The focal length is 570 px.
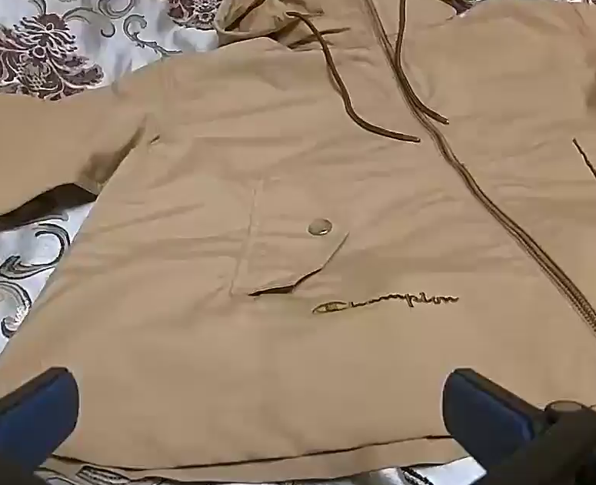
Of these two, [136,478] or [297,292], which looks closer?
[136,478]

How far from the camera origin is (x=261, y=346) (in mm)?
268

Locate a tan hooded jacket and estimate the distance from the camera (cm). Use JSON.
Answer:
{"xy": [333, 179], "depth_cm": 43.0}

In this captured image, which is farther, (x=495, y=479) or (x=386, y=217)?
(x=386, y=217)

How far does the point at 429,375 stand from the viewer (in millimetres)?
249

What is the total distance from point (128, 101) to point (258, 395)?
0.374 meters

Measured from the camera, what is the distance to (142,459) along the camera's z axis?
218 millimetres

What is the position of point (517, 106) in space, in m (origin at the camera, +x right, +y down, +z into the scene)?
(0.212, -0.129, 0.510)

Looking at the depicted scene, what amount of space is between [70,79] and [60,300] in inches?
15.01

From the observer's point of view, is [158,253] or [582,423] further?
[158,253]

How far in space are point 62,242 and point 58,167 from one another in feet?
0.208

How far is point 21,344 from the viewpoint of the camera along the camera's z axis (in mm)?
254

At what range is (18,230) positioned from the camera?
0.382 m

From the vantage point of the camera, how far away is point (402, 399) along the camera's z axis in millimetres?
239

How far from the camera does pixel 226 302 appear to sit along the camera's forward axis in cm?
29.6

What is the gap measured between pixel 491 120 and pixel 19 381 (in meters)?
0.438

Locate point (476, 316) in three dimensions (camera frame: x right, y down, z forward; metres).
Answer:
(0.091, 0.038, 0.281)

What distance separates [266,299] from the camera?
29.8cm
